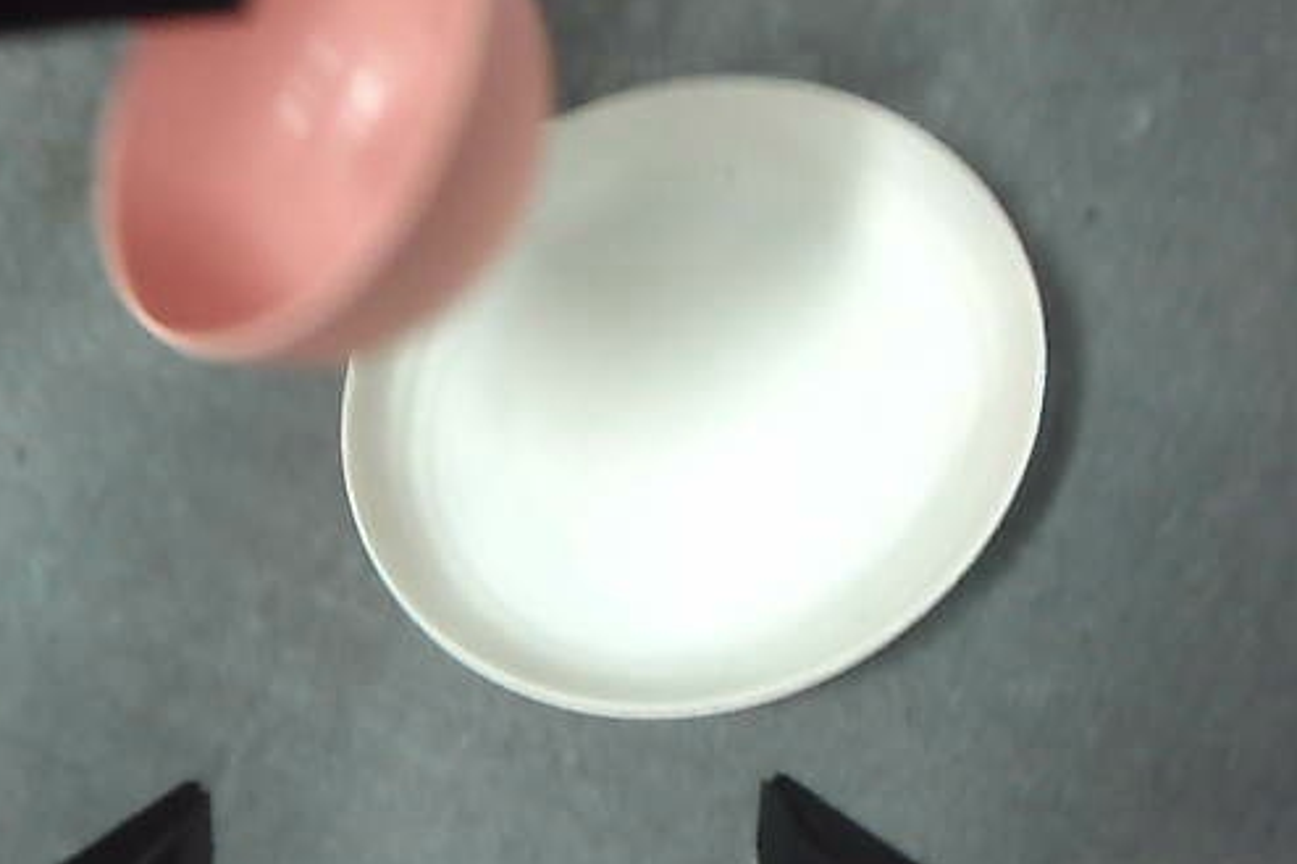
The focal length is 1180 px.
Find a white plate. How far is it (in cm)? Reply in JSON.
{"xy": [715, 434], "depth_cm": 35.4}
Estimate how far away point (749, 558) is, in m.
0.34
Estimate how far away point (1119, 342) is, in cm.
33.2
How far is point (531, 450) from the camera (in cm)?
37.0
